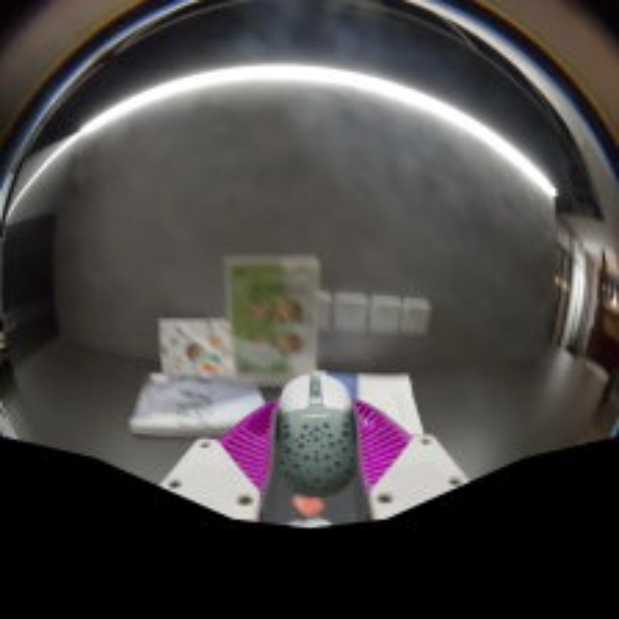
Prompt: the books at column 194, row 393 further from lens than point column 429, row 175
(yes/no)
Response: no

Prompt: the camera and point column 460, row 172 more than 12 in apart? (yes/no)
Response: yes

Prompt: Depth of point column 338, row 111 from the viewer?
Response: 528 mm

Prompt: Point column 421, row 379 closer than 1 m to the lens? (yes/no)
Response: yes

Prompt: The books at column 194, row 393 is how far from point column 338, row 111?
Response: 857 mm

